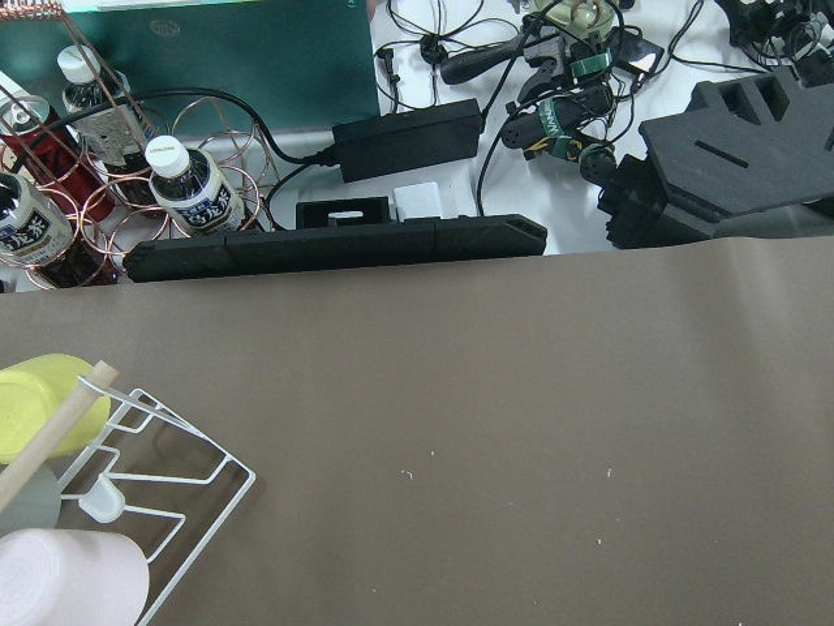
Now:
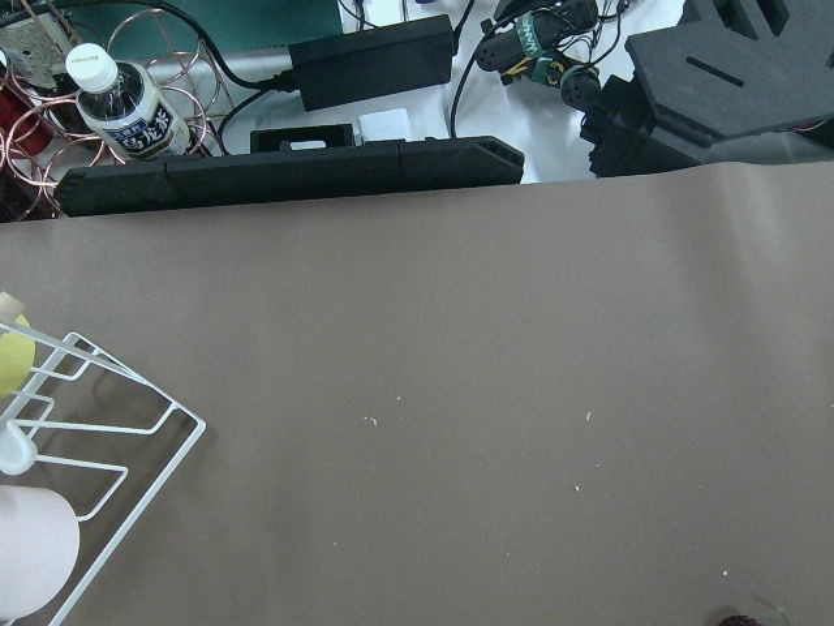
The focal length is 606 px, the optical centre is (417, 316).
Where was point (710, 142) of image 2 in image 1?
[718, 219]
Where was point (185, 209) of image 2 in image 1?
[239, 276]
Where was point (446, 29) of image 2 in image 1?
[474, 112]
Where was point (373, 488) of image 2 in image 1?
[409, 537]
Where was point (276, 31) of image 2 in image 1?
[319, 113]
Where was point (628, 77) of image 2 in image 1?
[642, 156]
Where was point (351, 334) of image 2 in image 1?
[389, 393]
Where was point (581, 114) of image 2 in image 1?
[598, 188]
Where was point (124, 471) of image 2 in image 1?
[182, 518]
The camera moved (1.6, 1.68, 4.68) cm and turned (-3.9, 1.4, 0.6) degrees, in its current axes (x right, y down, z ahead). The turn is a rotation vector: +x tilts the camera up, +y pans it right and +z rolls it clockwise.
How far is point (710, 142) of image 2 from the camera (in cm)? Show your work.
In image 1: (718, 219)
Lens distortion: small
Without the rotation = (718, 219) rotated by (3.9, -1.4, -0.6) degrees = (702, 174)
Parallax in y = 174 - 142 = 32 px
Pixels from centre = 174 - 316 = -142 px
Depth = (focal length × move down - pixels from centre × move ahead) / parallax = (606 × 1.68 - (-142) × 4.68) / 32 = (1018.08 - (-664.56)) / 32 = 1682.64 / 32 = 52.6 cm
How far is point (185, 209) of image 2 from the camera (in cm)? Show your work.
In image 1: (239, 276)
Lens distortion: small
Without the rotation = (239, 276) rotated by (3.9, -1.4, -0.6) degrees = (221, 236)
Parallax in x = 221 - 185 = 36 px
Pixels from centre = 221 - 417 = -196 px
Depth = (focal length × move right - pixels from centre × move ahead) / parallax = (606 × 1.6 - (-196) × 4.68) / 36 = (969.6 - (-917.28)) / 36 = 1886.88 / 36 = 52.4 cm
